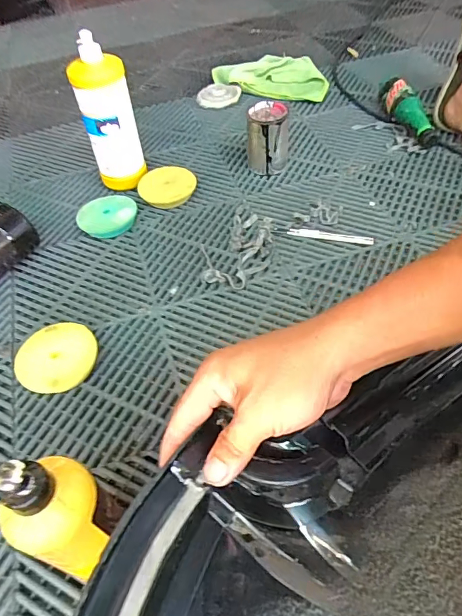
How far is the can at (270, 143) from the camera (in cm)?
78.9
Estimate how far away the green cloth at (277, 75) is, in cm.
100.5
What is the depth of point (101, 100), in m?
0.691
